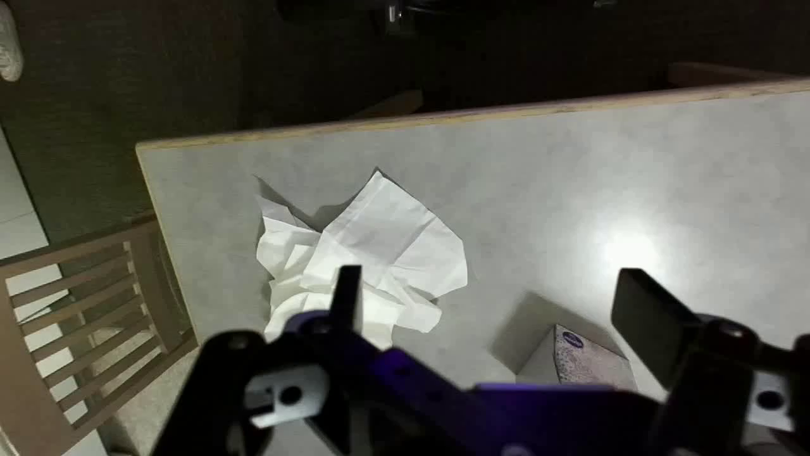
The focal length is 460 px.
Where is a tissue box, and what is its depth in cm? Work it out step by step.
Pixel: (589, 358)
Edges: (531, 353), (628, 359)
Size in pixels = √((628 - 531)² + (359 - 353)²) = 97 px
Physical size ≈ 12.9 cm
Depth = focal length · physical size / size in pixels = 460 · 12.9 / 97 = 61.2 cm
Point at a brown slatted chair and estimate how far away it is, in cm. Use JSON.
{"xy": [154, 298], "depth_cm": 120.0}
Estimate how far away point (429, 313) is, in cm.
67.3
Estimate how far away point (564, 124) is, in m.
0.548
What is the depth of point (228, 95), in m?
1.500
